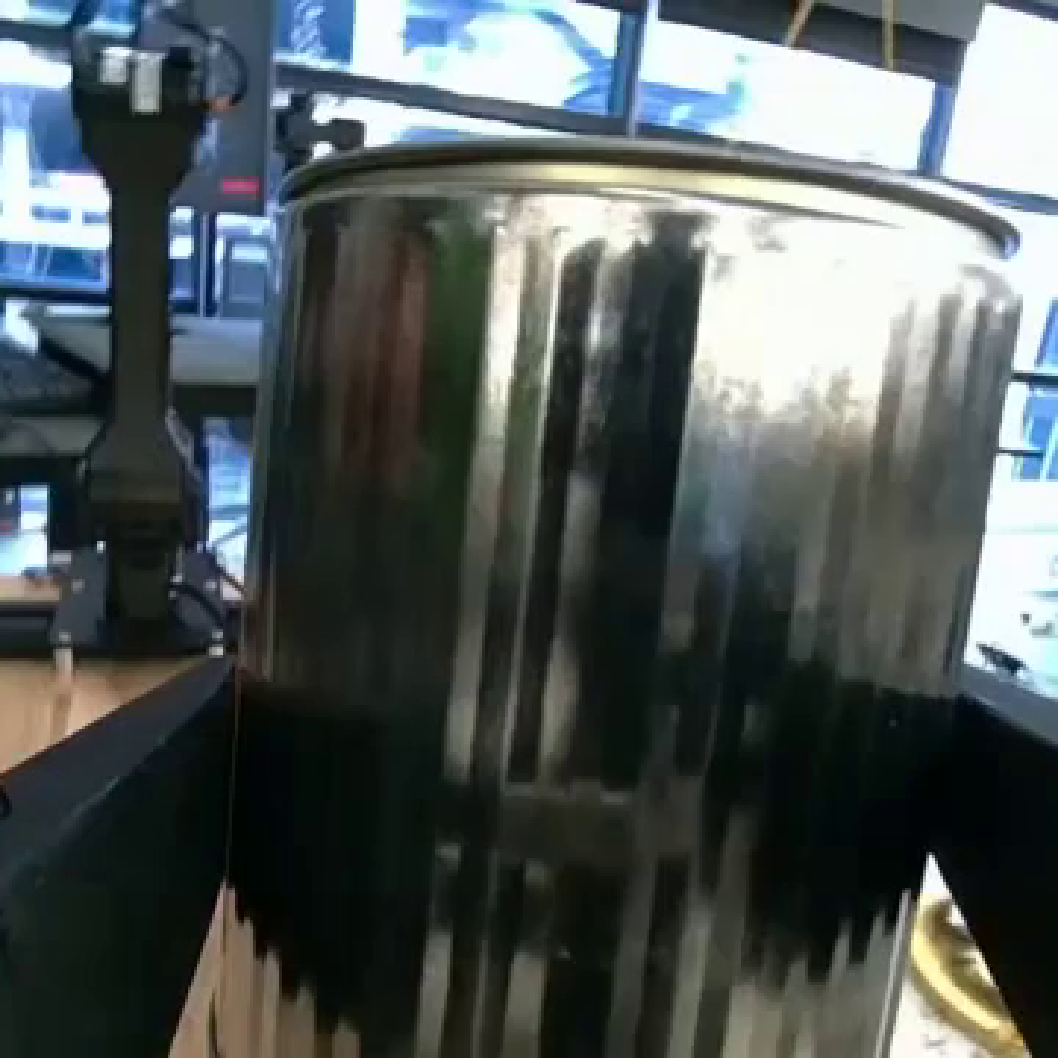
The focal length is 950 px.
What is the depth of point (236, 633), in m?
0.741
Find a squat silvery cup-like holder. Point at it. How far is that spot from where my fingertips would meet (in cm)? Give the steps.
Where the fingertips would meet: at (593, 691), depth ≈ 10.9 cm
Squat silvery cup-like holder: at (615, 530), depth ≈ 6.9 cm
Ahead = object depth − fingertip depth = 6.9 − 10.9 = -4.0 cm
Right of the fingertips ≈ -0.2 cm
Down from the fingertips ≈ -1.8 cm
Straight-line distance = √(ahead² + right² + down²) = √((-4.0)² + (-0.2)² + (-1.8)²) = 4.4 cm
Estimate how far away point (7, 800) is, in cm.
7.0
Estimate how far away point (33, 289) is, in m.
3.351
